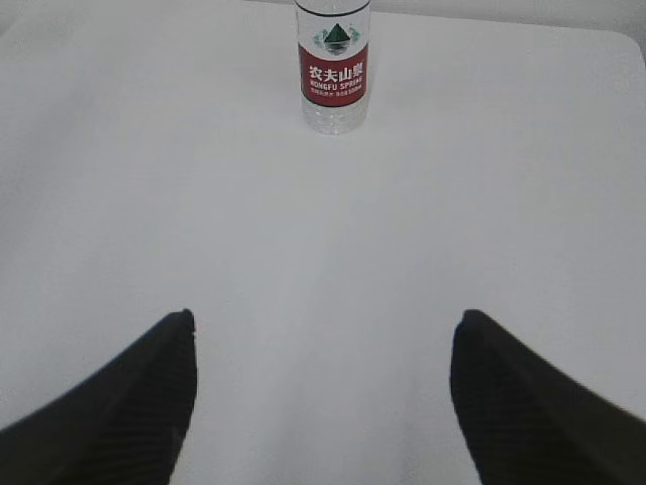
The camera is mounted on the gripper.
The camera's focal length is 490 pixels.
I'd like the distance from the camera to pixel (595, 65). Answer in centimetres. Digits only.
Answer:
54.0
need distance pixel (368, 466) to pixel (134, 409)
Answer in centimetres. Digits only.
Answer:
25.9
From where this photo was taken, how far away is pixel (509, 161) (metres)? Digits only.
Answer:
0.458
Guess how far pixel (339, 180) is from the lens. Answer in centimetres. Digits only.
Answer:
45.0
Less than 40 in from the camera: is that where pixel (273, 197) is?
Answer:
Yep.
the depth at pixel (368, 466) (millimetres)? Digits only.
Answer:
306
